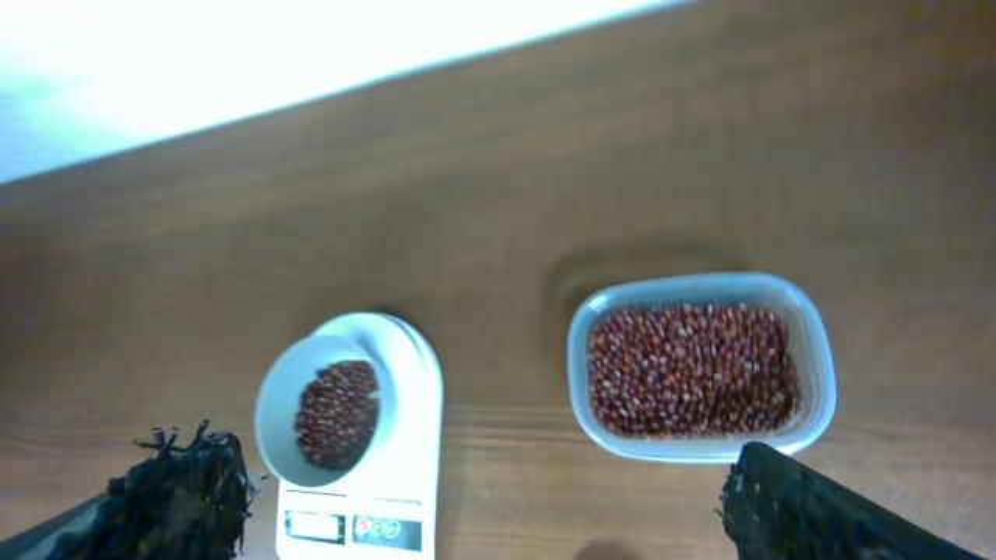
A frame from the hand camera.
pointing at the scale at 361,518: required horizontal and vertical move
I need it in cm.
Answer:
left: 11.4, then down: 29.2
